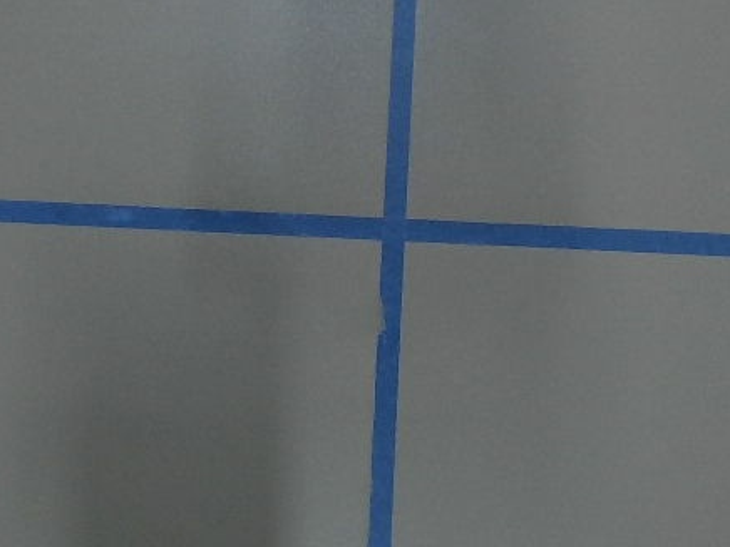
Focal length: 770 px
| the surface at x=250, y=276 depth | 34 cm |
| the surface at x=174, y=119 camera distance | 34 cm |
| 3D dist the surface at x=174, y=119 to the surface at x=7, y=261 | 10 cm |
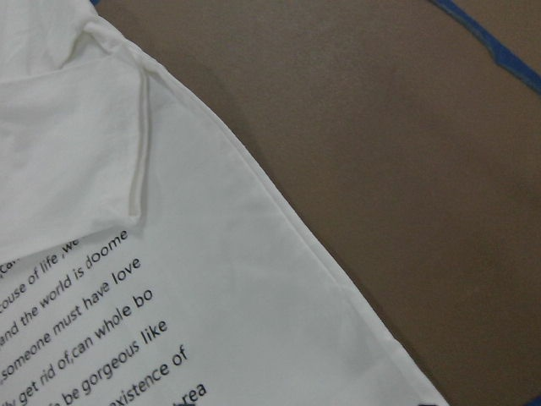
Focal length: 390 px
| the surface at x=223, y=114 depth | 26 cm |
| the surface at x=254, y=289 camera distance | 23 cm |
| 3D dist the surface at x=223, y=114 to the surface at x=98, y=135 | 10 cm |
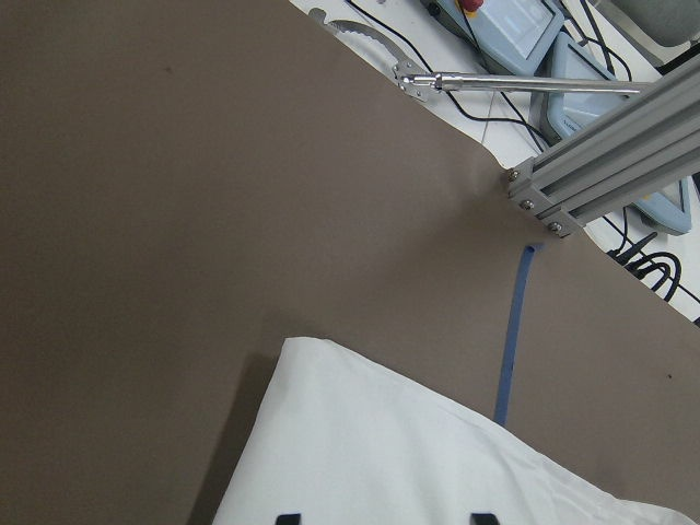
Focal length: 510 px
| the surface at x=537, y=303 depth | 38 cm |
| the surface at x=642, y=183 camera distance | 35 cm |
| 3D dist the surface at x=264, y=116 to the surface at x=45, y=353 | 18 cm |
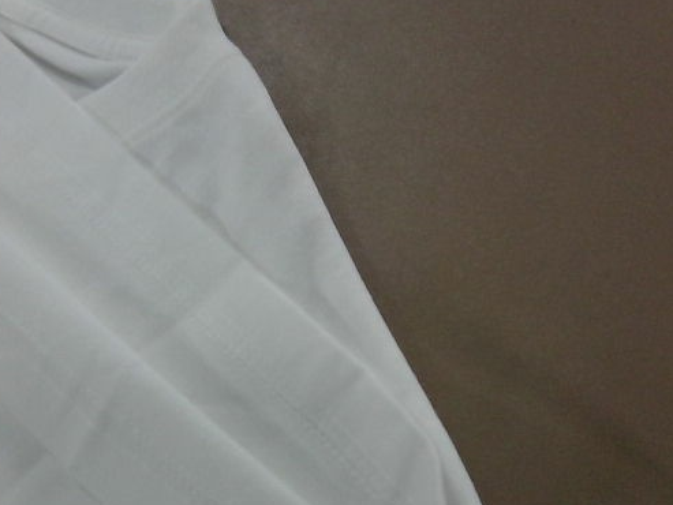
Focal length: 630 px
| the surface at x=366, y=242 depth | 18 cm |
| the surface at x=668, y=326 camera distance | 16 cm |
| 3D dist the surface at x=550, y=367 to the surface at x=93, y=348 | 13 cm |
